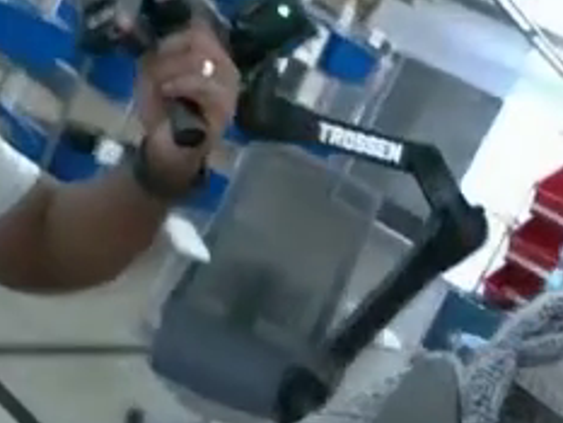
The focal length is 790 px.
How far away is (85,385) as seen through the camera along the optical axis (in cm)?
275.8

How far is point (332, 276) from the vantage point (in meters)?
2.348

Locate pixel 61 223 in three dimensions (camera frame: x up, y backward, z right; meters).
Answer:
(-0.013, -0.737, -0.195)

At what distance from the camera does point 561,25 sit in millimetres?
4343

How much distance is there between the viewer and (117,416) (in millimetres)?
2645

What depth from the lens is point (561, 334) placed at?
0.332 ft

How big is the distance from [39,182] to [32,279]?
0.302ft

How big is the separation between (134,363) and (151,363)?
0.986 meters

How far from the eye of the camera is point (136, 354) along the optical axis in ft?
10.384

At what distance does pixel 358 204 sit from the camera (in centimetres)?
235.1

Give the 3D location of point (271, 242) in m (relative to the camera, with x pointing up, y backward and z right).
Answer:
(-0.096, -2.347, -0.021)

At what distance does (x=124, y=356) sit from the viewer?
122.88 inches

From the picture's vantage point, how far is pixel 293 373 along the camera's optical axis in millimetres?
893

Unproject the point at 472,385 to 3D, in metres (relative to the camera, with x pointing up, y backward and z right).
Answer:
(-0.021, -0.093, 0.024)
